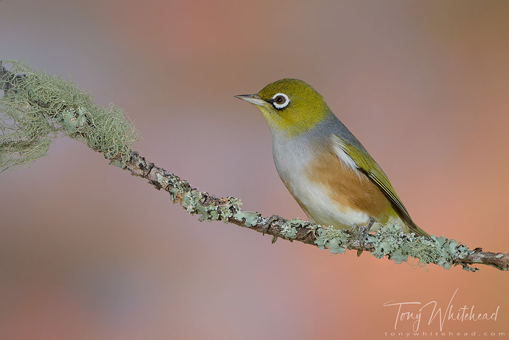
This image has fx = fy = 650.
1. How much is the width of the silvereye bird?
3.8cm
